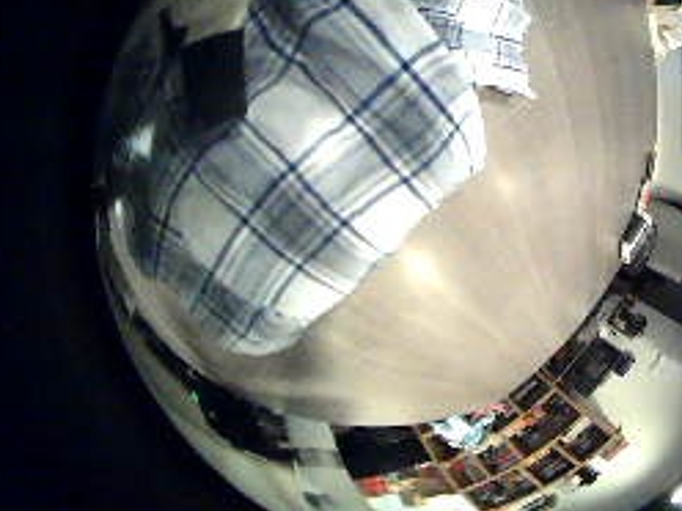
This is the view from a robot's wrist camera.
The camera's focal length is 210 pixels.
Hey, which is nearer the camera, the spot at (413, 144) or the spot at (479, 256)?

the spot at (413, 144)

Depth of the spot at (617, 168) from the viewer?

~10.6 centimetres

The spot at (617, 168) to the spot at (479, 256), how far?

~35.4 centimetres

